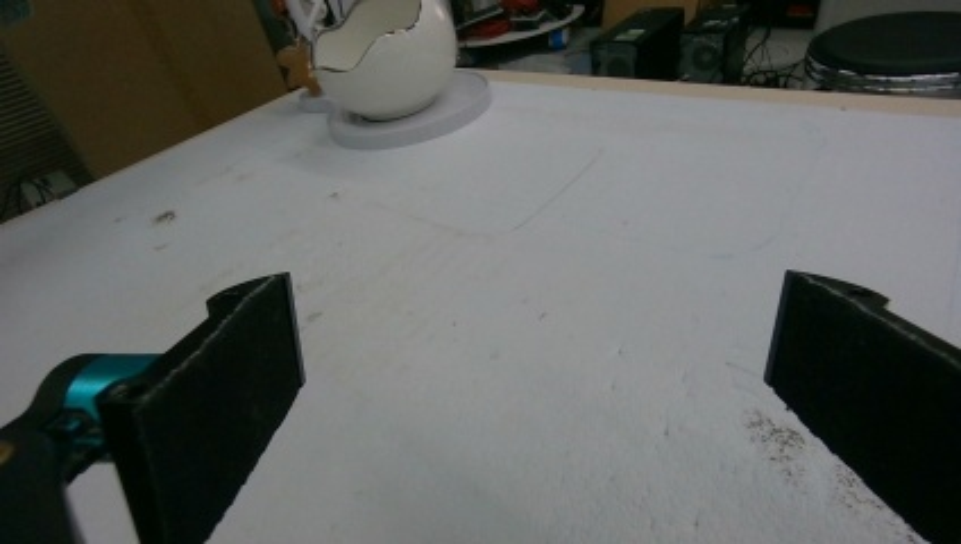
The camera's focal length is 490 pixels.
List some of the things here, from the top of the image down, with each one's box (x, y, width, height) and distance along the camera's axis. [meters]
- white ceramic bowl: [313, 0, 145, 120]; 0.403 m
- cardboard box: [0, 0, 286, 177]; 1.571 m
- black electronic box: [592, 7, 92, 75]; 1.540 m
- black electronic box: [678, 7, 70, 77]; 1.532 m
- black round stool: [805, 11, 156, 86]; 0.848 m
- grey round base: [329, 70, 163, 80]; 0.472 m

